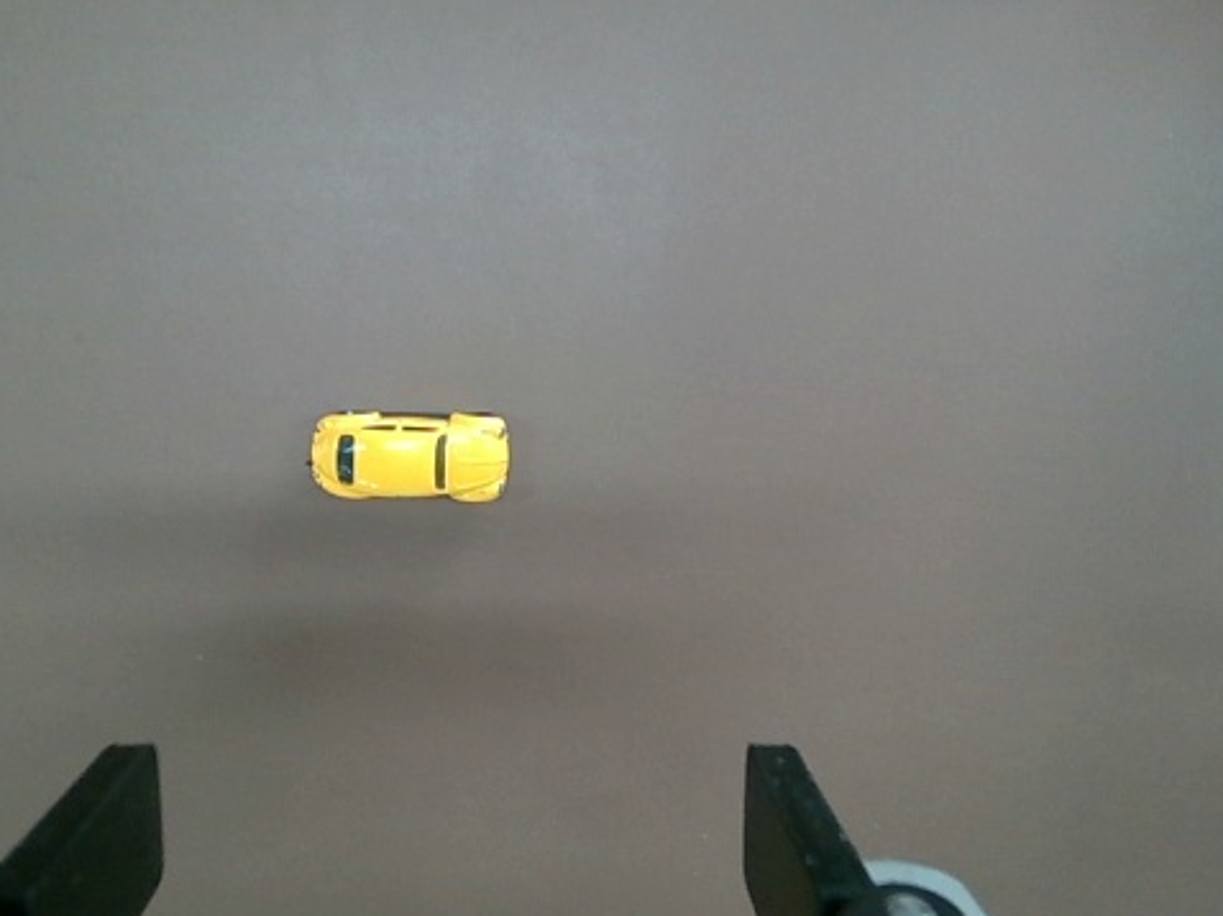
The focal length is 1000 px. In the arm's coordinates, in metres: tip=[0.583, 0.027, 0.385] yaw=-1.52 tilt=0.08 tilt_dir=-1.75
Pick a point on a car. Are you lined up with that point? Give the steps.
Car: pixel (408, 459)
Where the gripper would land: (442, 434)
Error right in the picture ≈ -0.019 m
Error up in the picture ≈ -0.012 m
Picture right, in the arm's axes = (cos(yaw), sin(yaw)) = (cos(-1.52), sin(-1.52)) = (0.051, -0.999)
Picture up, in the arm's axes = (-sin(yaw), cos(yaw)) = (0.999, 0.051)
Move = error right × picture right + error up × picture up = -0.019 × (0.051, -0.999) + (-0.012) × (0.999, 0.051) = (-0.013, 0.018) m
Target = tip + move = (0.583, 0.027) + (-0.013, 0.018) = (0.570, 0.045) m
Distance to move = √((-0.013)² + 0.018²) = 0.022 m
Lined up (within 0.02 m)? 0.022 ≥ 0.02, so no
